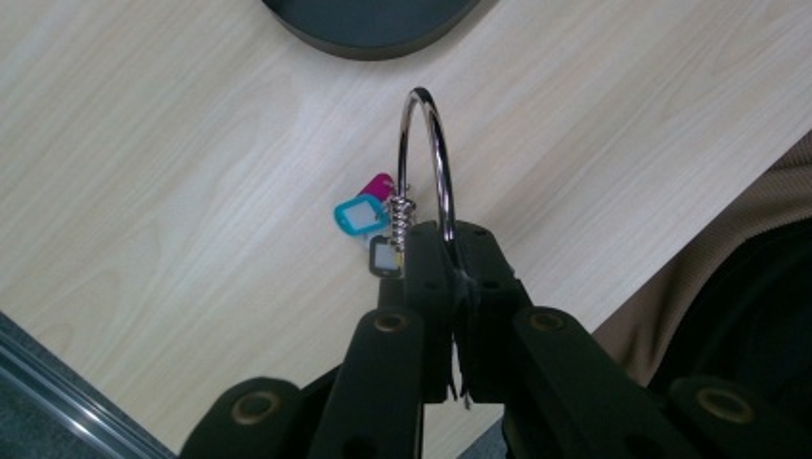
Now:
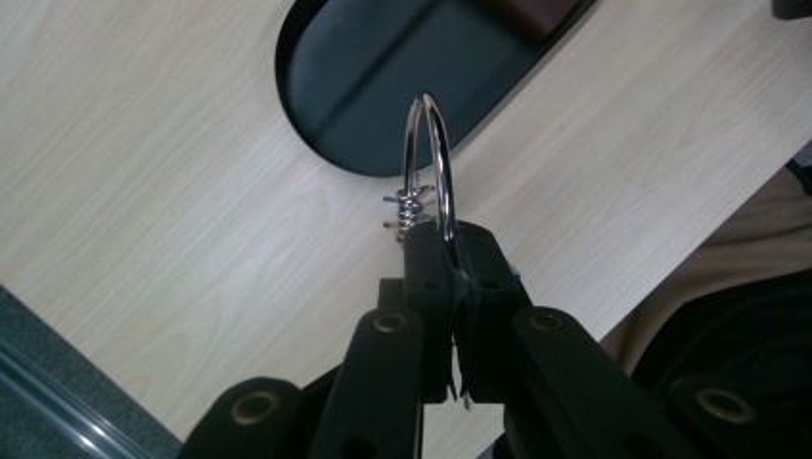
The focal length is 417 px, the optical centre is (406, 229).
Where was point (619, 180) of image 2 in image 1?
[680, 65]
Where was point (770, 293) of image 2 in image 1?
out of view
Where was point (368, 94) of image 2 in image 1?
out of view
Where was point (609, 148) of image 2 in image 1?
[669, 20]
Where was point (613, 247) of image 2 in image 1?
[670, 155]
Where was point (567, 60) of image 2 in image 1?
out of view
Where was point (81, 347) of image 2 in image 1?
out of view
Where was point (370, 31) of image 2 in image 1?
out of view
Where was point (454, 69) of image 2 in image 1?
out of view
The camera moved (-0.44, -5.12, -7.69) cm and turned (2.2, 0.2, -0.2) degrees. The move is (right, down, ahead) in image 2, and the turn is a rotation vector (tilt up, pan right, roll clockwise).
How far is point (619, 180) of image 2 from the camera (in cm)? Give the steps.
Same point in image 1: (680, 65)
Lens distortion: small
Without the rotation = (680, 65) rotated by (-2.2, -0.2, 0.2) degrees = (675, 85)
Disparity in y = 85 − 180 = -95 px
Pixels from centre = 85 − 229 = -144 px
Depth = (focal length × move down − pixels from centre × move ahead) ÷ disparity = (417 × (-5.12) − (-144) × (-7.69)) ÷ (-95) = (-2135.04 − 1107.36) ÷ (-95) = -3242.4 ÷ (-95) = 34.1 cm
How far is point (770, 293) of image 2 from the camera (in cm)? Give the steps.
Same point in image 1: out of view, so can't triangulate
Depth by eye ≈ 36.8 cm
